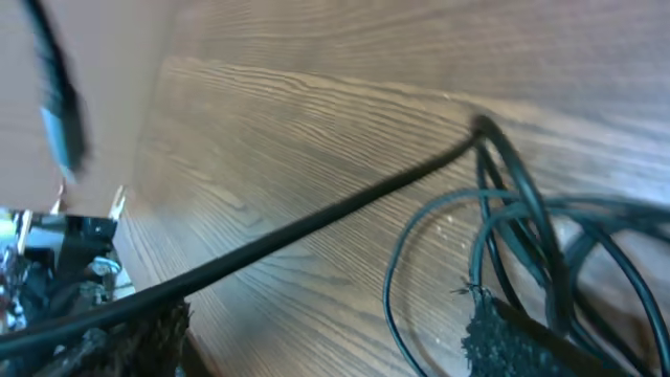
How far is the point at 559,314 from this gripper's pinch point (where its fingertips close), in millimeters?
141

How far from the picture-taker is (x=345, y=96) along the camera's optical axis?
0.316 meters

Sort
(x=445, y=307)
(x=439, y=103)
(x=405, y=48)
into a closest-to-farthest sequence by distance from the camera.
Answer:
(x=445, y=307), (x=439, y=103), (x=405, y=48)

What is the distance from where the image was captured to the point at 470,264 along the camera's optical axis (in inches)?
8.50

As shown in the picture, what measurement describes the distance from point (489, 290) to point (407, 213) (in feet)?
0.248

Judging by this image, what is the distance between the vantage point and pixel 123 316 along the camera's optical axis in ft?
0.231

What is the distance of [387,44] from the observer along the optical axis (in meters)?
0.292

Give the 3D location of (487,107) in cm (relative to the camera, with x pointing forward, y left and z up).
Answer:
(22.4, -10.3, 5.3)

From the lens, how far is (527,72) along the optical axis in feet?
0.690

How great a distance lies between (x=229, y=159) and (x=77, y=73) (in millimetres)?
425

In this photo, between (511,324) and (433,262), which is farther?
(433,262)

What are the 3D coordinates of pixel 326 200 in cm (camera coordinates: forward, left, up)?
(31.3, 0.6, -1.3)

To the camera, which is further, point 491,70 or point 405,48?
point 405,48

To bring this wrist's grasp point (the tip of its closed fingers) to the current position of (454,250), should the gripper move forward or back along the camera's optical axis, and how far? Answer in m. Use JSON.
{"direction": "forward", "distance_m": 0.130}

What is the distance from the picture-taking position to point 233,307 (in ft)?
1.281

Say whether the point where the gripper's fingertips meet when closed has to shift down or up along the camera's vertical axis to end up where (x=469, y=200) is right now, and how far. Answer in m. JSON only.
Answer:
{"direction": "up", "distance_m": 0.026}

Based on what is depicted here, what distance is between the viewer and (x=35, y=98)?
1.967ft

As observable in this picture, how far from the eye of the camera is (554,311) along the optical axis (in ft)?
0.566

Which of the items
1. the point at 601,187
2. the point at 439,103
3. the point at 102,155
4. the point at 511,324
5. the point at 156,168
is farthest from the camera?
the point at 102,155

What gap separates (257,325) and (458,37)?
1.069ft

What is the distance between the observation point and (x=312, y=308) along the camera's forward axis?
305 millimetres

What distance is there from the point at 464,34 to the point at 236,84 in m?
0.323

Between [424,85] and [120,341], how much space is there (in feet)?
0.816

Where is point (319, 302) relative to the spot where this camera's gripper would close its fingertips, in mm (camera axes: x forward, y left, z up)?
(206, 11, -67)

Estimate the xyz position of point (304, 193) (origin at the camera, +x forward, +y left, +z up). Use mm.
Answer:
(337, 28, -6)

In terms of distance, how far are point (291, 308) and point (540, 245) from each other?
0.732 feet

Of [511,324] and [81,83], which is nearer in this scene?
[511,324]
